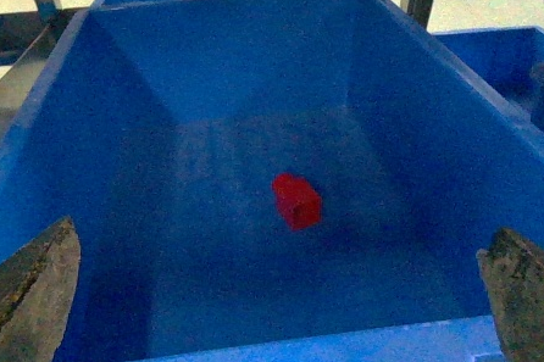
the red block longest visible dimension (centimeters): 6
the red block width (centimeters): 4
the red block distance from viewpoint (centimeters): 48
